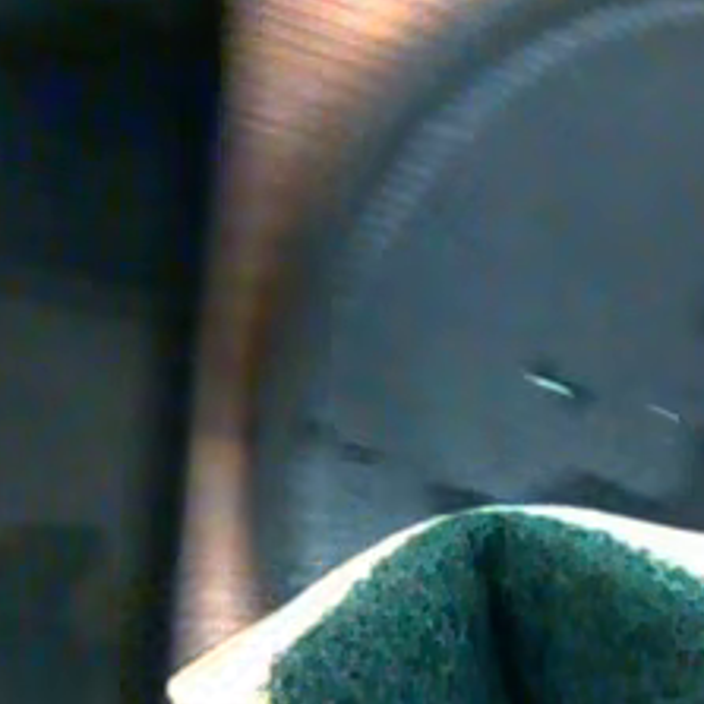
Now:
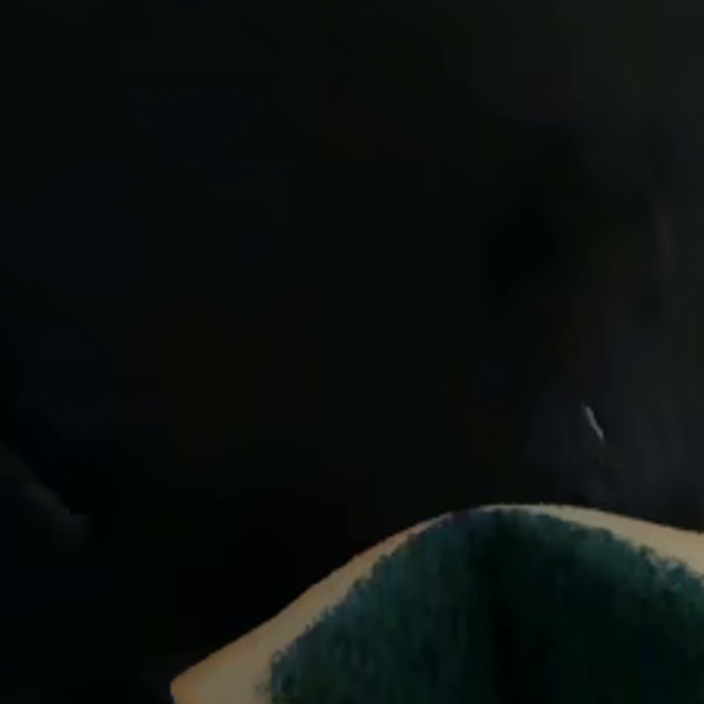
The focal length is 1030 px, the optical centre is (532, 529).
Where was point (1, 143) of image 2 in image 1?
[548, 300]
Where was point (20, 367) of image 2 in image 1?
[553, 371]
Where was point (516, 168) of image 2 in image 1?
out of view
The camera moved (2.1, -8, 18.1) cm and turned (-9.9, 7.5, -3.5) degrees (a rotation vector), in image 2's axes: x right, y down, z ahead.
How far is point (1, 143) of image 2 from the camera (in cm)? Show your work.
Match in image 1: (548, 300)
Lens distortion: small
With the camera's turn undone = (548, 300) rotated by (9.9, -7.5, 3.5) degrees = (430, 99)
Shift in x = 430 − 1 = 429 px
Pixels from centre = 430 − 532 = -102 px
Depth = (focal length × move right − pixels from centre × move ahead) ÷ shift = (1030 × 2.1 − (-102) × 18.1) ÷ 429 = (2163 − (-1846.2)) ÷ 429 = 4009.2 ÷ 429 = 9.3 cm
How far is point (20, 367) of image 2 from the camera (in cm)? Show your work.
Match in image 1: (553, 371)
Lens distortion: small
With the camera's turn undone = (553, 371) rotated by (9.9, -7.5, 3.5) degrees = (431, 178)
Shift in x = 431 − 20 = 411 px
Pixels from centre = 431 − 532 = -101 px
Depth = (focal length × move right − pixels from centre × move ahead) ÷ shift = (1030 × 2.1 − (-101) × 18.1) ÷ 411 = (2163 − (-1828.1)) ÷ 411 = 3991.1 ÷ 411 = 9.7 cm
